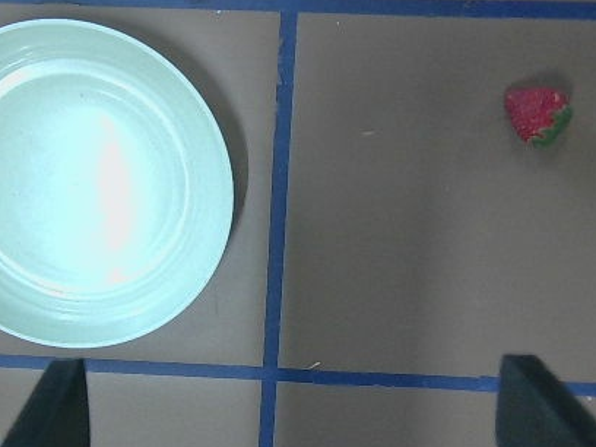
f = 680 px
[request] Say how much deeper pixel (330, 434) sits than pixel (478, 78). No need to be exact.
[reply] 0.07 m
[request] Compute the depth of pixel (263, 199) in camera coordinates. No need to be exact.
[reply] 0.42 m
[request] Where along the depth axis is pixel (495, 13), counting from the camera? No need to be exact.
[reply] 0.39 m
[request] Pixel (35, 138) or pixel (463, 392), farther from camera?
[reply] pixel (463, 392)
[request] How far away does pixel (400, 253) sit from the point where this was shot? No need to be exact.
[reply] 0.43 m
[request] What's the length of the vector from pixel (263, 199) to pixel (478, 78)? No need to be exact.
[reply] 0.14 m
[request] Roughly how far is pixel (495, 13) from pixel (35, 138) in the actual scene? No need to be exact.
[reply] 0.28 m
